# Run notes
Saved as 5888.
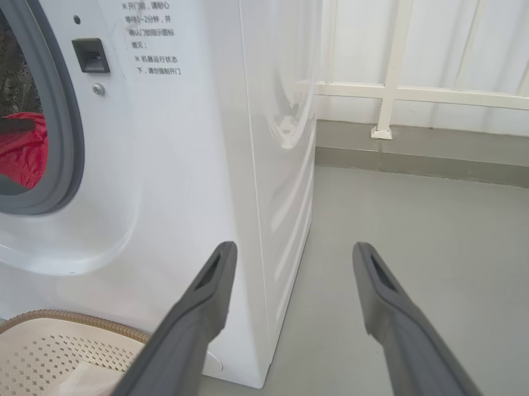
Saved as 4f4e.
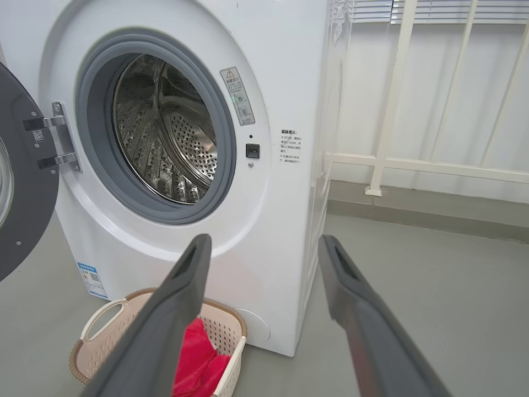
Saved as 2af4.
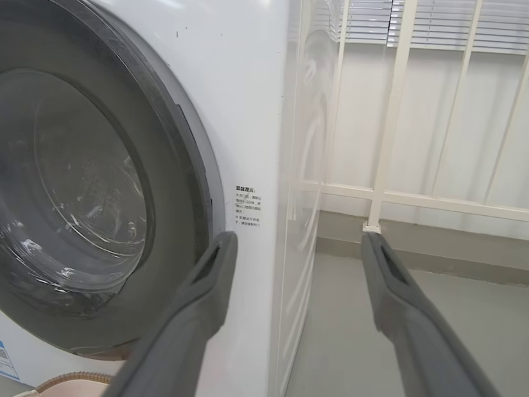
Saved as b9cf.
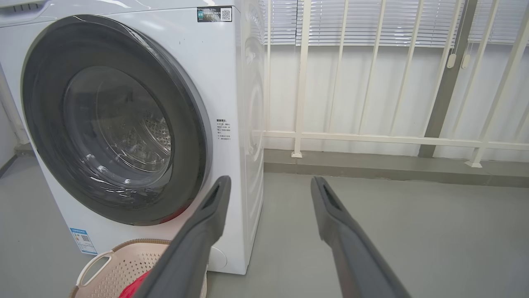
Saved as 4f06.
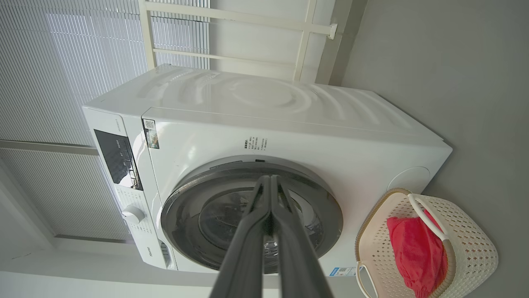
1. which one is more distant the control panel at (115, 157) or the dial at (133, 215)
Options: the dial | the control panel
the dial
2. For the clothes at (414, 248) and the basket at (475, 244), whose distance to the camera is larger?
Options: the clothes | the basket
the clothes
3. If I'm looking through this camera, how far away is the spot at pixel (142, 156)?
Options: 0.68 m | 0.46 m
0.46 m
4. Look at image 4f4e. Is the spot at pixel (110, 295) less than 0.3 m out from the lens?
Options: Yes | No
No
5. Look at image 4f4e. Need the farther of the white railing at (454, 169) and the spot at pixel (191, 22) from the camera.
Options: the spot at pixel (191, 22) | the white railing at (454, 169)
the white railing at (454, 169)
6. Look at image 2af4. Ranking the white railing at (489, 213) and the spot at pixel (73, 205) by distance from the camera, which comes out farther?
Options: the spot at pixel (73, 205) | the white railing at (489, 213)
the white railing at (489, 213)
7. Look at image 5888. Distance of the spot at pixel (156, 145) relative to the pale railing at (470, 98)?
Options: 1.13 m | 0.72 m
1.13 m
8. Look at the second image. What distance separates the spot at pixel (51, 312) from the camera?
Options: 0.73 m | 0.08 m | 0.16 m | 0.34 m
0.73 m
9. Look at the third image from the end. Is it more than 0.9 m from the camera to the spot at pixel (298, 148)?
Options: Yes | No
No
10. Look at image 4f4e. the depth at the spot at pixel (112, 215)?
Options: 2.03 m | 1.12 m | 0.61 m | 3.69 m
0.61 m
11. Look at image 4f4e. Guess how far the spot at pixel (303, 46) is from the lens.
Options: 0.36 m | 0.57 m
0.36 m
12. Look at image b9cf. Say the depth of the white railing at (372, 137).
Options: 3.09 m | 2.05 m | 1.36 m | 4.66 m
1.36 m
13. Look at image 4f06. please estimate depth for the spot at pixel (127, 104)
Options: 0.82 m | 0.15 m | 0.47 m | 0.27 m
0.47 m
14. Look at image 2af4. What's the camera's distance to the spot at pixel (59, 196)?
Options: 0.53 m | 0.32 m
0.53 m
